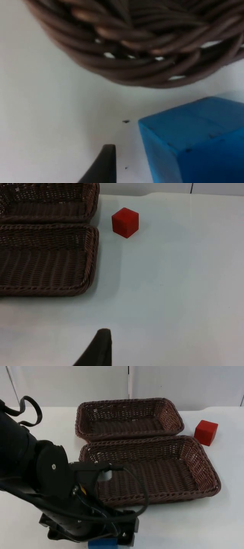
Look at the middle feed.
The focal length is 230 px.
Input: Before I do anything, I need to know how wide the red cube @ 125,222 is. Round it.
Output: Around 8 centimeters, I'd say.
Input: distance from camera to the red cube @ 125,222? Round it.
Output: It's about 56 centimeters away.
